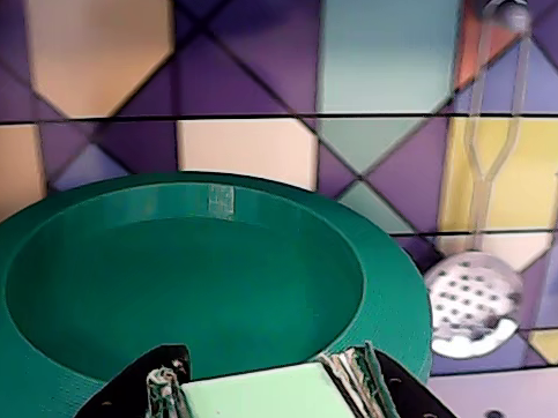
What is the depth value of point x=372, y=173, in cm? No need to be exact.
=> ~35 centimetres.
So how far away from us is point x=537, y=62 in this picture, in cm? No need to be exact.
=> ~34 centimetres.
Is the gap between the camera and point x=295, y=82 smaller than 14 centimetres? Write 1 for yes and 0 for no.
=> 0
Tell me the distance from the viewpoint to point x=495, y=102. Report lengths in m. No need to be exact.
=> ~0.34 metres.
